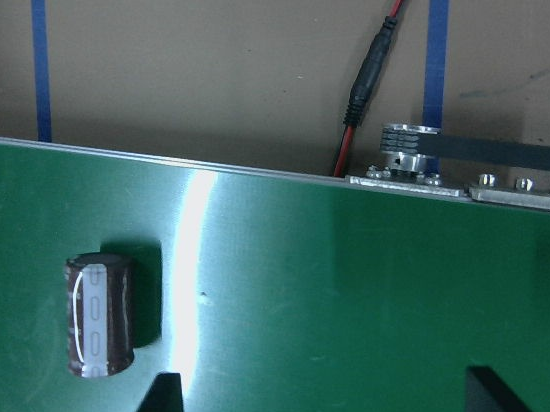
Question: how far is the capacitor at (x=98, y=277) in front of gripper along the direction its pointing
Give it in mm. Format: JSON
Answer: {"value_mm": 54}

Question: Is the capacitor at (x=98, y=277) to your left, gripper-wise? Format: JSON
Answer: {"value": true}

